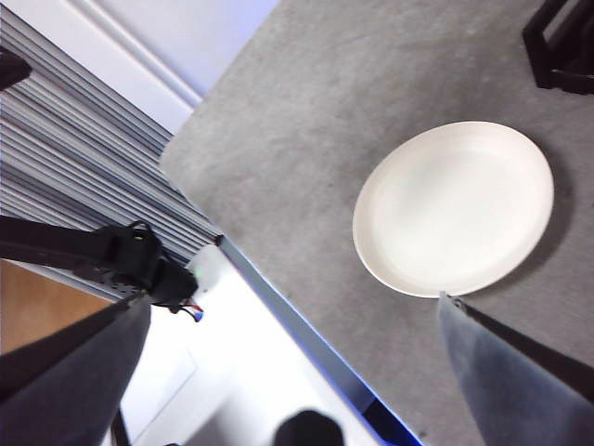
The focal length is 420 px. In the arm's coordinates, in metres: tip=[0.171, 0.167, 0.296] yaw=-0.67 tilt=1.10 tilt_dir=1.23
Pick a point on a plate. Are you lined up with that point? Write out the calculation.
Plate: at (452, 211)
Going straight down, the gripper lands at: (495, 439)
Offset right in the image ≈ 0.014 m (measured in the arm's xy plane; from this camera angle, the point appears left of the landing spot)
Offset up in the image ≈ 0.211 m
Image right, in the arm's axes = (cos(yaw), sin(yaw)) = (cos(-0.67), sin(-0.67)) = (0.784, -0.621)
Image up, in the arm's axes = (-sin(yaw), cos(yaw)) = (0.621, 0.784)
Move = offset right · image right + offset up · image up = 0.014 · (0.784, -0.621) + 0.211 · (0.621, 0.784) = (0.142, 0.157) m
Target = tip + move = (0.171, 0.167) + (0.142, 0.157) = (0.313, 0.324) m
Distance to move = √(0.142² + 0.157²) = 0.212 m
Lined up (within 0.02 m)? 0.212 ≥ 0.02, so no
